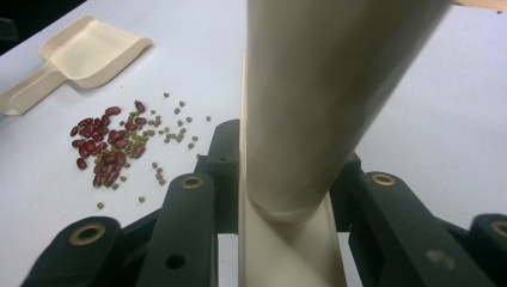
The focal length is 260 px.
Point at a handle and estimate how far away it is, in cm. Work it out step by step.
Position in the image: (30, 91)
Opposite edges: (24, 81), (38, 101)
Span in the image = √((38 - 24)² + (101 - 81)²) = 24 px
True span ≈ 3.0 cm
Distance from the camera = focal length × true span / span in the image = 260 × 3.0 / 24 = 32.5 cm
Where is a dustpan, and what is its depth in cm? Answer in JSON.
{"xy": [89, 52], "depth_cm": 37.3}
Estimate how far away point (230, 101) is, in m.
0.244
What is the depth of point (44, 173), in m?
0.250
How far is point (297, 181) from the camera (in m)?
0.063
